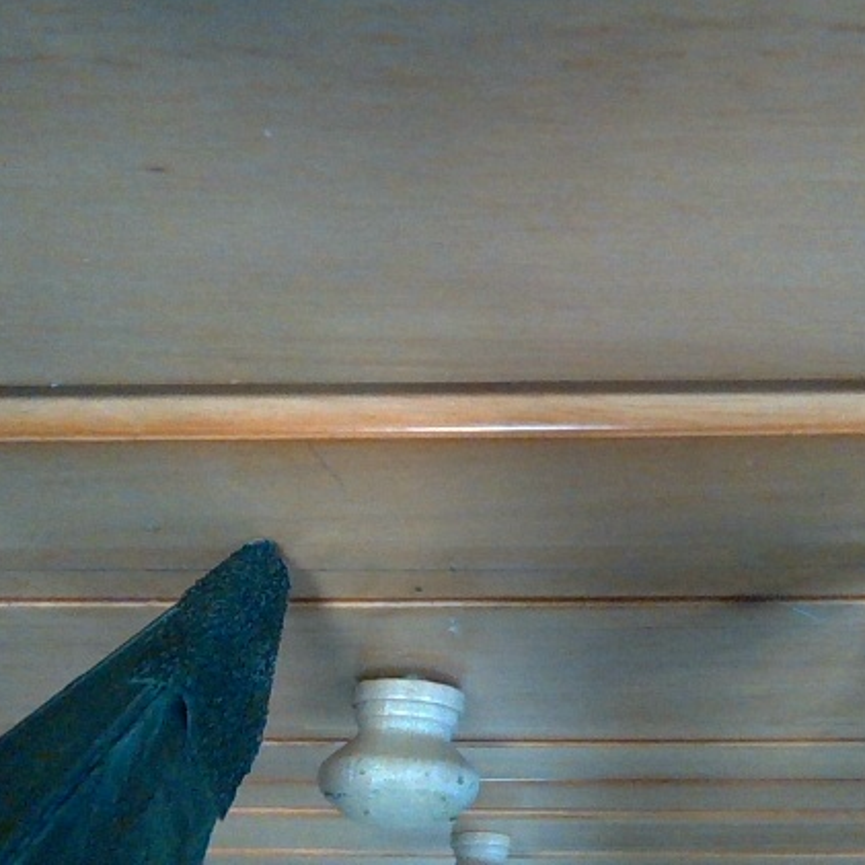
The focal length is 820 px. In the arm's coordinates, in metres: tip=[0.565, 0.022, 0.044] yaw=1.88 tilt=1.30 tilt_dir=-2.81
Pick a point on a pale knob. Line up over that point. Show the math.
Pale knob: pixel (403, 750)
Going straight down, the gripper lands at: (589, 565)
Error right in the image ≈ -0.030 m
Error up in the image ≈ -0.007 m
Image right, in the arm's axes = (cos(yaw), sin(yaw)) = (cos(1.88), sin(1.88)) = (-0.304, 0.953)
Image up, in the arm's axes = (-sin(yaw), cos(yaw)) = (-0.953, -0.304)
Move = error right × image right + error up × image up = -0.030 × (-0.304, 0.953) + (-0.007) × (-0.953, -0.304) = (0.016, -0.026) m
Target = tip + move = (0.565, 0.022) + (0.016, -0.026) = (0.581, -0.004) m
Length of the move = √(0.016² + (-0.026)²) = 0.031 m
Lined up before the move (within 0.02 m)? 0.031 ≥ 0.02, so no
